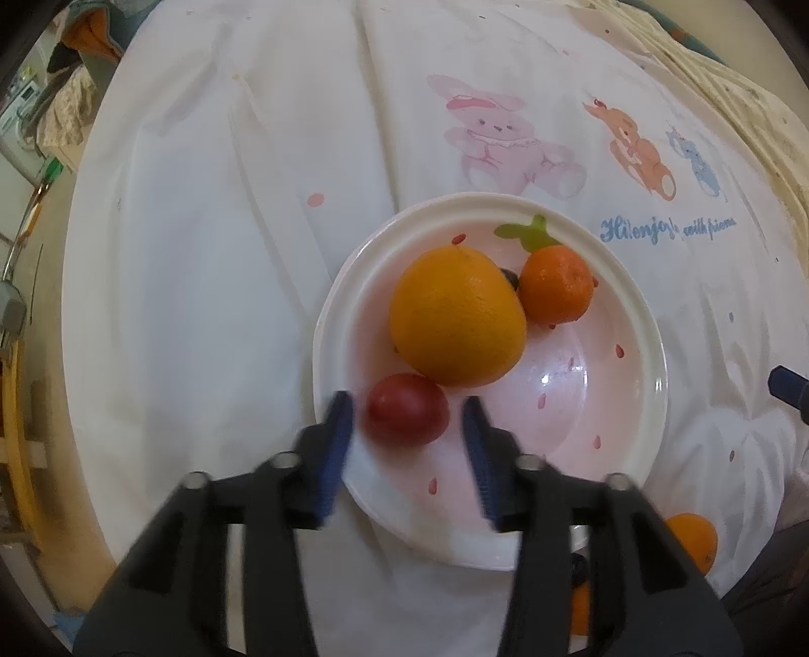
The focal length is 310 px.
Compared with the plate @ <653, 354>, which side is the red fruit @ <407, 417> on in the image, left or right? Left
Is the gripper opening of 1.9 inches too narrow to fit around the red fruit @ <407, 417>? No
